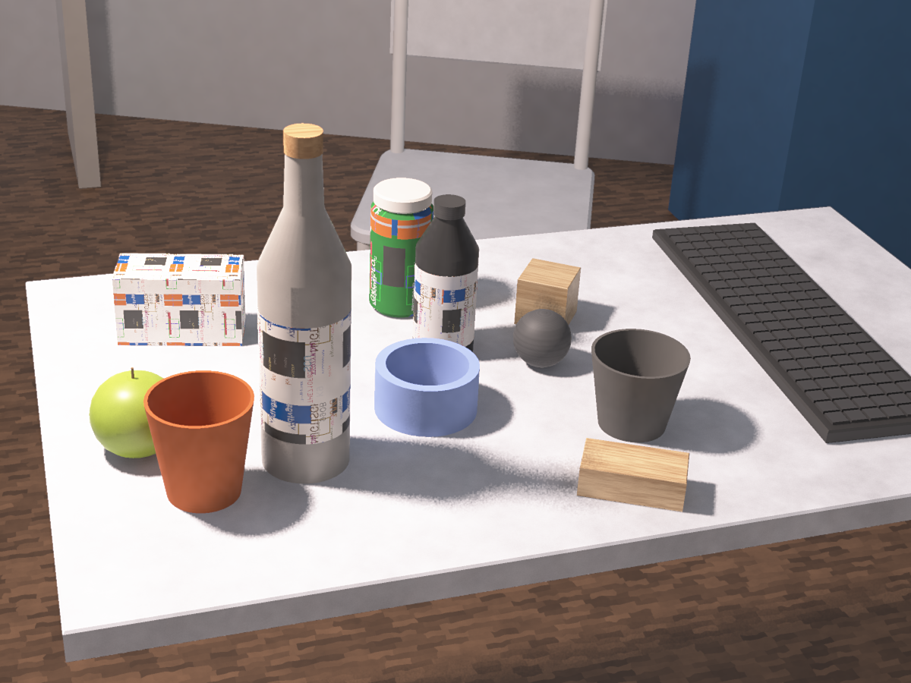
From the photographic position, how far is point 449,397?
4.052 ft

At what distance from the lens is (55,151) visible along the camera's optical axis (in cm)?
398.9

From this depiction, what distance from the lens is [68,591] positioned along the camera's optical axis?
1.047m

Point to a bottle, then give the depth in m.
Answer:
(304, 326), 1.105 m

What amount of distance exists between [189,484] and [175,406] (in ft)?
0.240

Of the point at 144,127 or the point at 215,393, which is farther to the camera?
the point at 144,127

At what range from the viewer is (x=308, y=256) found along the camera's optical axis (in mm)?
1086

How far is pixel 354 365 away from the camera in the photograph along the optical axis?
135.3 cm

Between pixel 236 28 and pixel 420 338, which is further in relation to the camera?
pixel 236 28

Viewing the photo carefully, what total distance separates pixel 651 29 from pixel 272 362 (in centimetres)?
302.3

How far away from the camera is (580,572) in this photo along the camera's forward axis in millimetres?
1134

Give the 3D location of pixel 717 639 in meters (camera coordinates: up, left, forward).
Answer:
(-0.494, -0.435, 2.320)

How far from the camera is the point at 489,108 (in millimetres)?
4103

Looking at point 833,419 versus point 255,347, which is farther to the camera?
point 255,347

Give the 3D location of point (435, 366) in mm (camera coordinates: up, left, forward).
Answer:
(-24, 19, 1312)

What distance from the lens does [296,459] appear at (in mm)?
1168

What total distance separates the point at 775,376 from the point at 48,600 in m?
1.439

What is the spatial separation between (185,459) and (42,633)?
129.7cm
